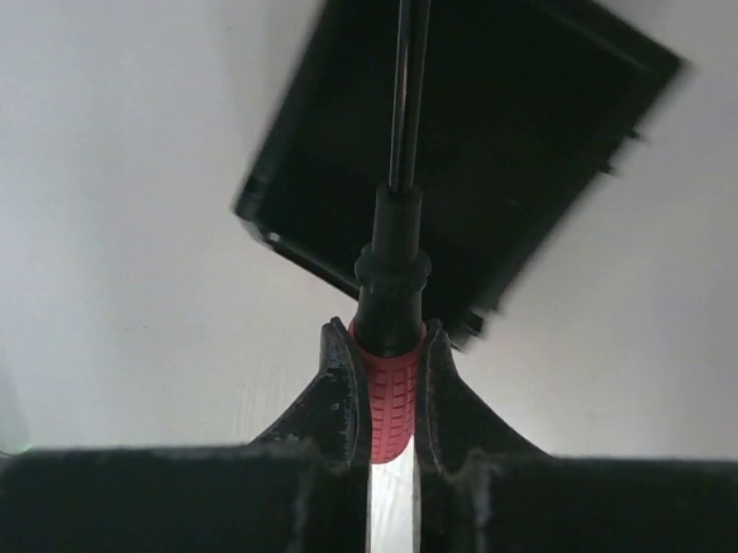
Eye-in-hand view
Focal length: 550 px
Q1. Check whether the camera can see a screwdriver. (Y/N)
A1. Y

